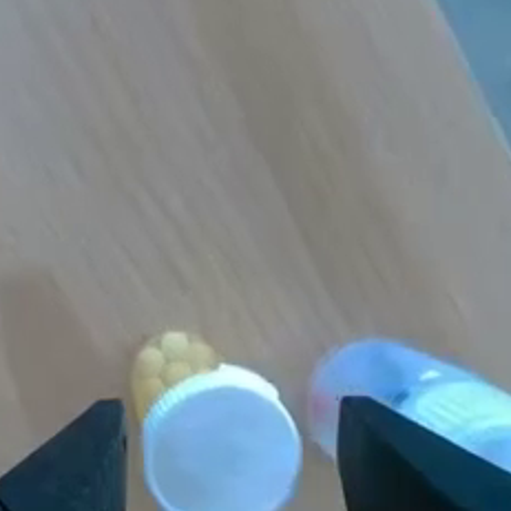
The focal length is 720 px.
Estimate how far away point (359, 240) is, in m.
0.181
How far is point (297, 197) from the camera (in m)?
0.177
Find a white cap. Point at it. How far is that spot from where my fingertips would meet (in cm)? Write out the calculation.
Where the fingertips would meet: at (245, 427), depth: about 10.9 cm
White cap: at (222, 450), depth: about 11.7 cm
Forward = object depth - fingertip depth = 11.7 - 10.9 = 0.8 cm
Right of the fingertips: about -0.3 cm
Down from the fingertips: about 0.5 cm
Straight-line distance = sqrt(forward^2 + right^2 + down^2) = sqrt(0.8^2 + (-0.3)^2 + 0.5^2) = 1.0 cm
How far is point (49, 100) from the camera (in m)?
0.167
